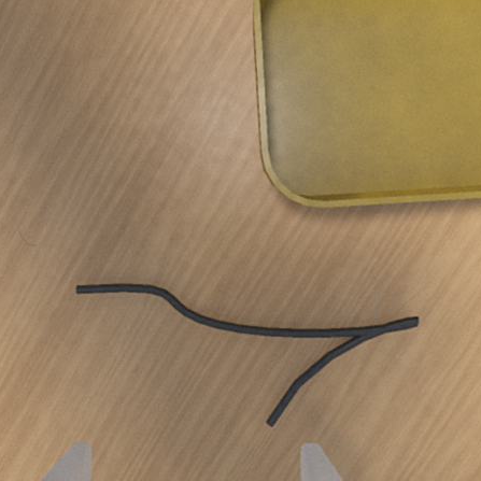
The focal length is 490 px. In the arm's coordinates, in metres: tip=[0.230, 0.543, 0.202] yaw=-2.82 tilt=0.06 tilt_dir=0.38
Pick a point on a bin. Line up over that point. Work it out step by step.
Bin: pixel (409, 81)
Spot straight below the gripper: (219, 344)
Error right in the picture ~ 0.099 m
Error up in the picture ~ 0.146 m
Picture right, in the arm's axes = (cos(yaw), sin(yaw)) = (cos(-2.82), sin(-2.82)) = (-0.949, -0.316)
Picture up, in the arm's axes = (-sin(yaw), cos(yaw)) = (0.316, -0.949)
Move = error right * picture right + error up * picture up = 0.099 * (-0.949, -0.316) + 0.146 * (0.316, -0.949) = (-0.048, -0.170) m
New position = tip + move = (0.230, 0.543) + (-0.048, -0.170) = (0.182, 0.373) m
Length of the move = sqrt((-0.048)**2 + (-0.170)**2) = 0.177 m
Lined up before moving (within 0.02 m)? 0.177 >= 0.02, so no
